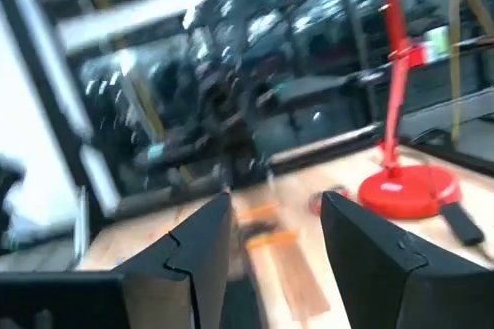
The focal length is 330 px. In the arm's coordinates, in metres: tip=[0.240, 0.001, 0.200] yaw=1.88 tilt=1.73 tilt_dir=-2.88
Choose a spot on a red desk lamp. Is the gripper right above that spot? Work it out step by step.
Red desk lamp: pixel (407, 189)
Going straight down, the gripper lands: below the image
Gap right in the image ≈ 0.186 m
Gap up in the image ≈ 0.369 m
Image right, in the arm's axes = (cos(yaw), sin(yaw)) = (cos(1.88), sin(1.88)) = (-0.304, 0.953)
Image up, in the arm's axes = (-sin(yaw), cos(yaw)) = (-0.953, -0.304)
Move = gap right * image right + gap up * image up = 0.186 * (-0.304, 0.953) + 0.369 * (-0.953, -0.304) = (-0.408, 0.065) m
Goal = tip + move = (0.240, 0.001) + (-0.408, 0.065) = (-0.168, 0.066) m
Distance to move = sqrt((-0.408)^2 + 0.065^2) = 0.413 m
Lined up (within 0.02 m)? 0.413 >= 0.02, so no
